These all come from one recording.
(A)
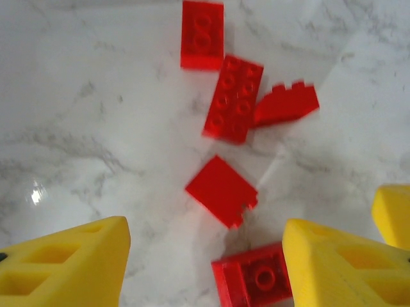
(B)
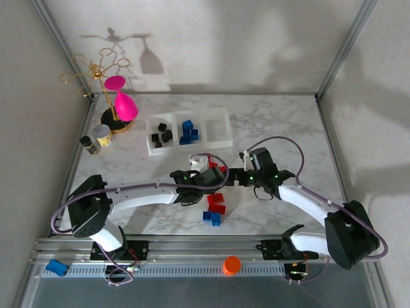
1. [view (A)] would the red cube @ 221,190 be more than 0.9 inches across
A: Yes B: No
A
